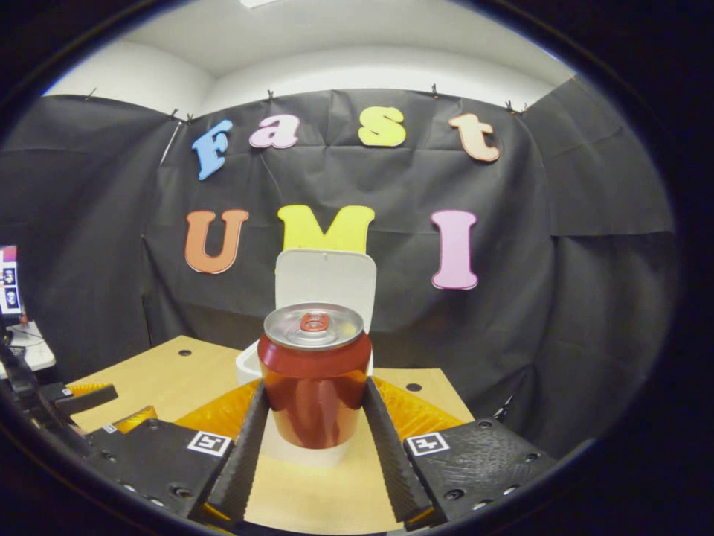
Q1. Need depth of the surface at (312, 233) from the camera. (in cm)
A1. Around 82.5 cm.

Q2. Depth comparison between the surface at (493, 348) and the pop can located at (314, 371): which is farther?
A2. The surface at (493, 348) is the farther one.

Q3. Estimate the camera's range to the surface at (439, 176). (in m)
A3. Depth: 0.781 m.

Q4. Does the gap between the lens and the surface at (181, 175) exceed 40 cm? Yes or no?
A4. yes

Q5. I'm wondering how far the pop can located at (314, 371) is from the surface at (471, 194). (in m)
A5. Around 0.865 m.

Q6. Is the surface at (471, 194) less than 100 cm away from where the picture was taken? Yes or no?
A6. yes

